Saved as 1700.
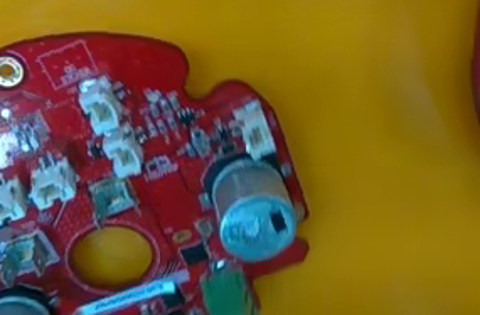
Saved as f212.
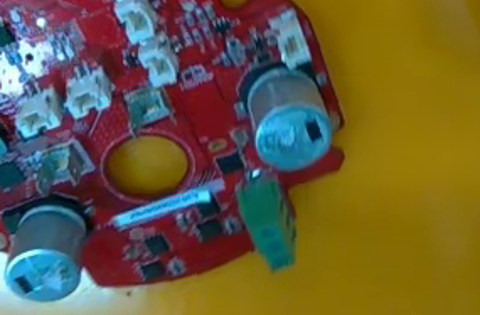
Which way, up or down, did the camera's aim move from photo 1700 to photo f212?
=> Down.
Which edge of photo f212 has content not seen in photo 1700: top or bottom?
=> Bottom.
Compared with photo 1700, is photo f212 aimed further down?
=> Yes.
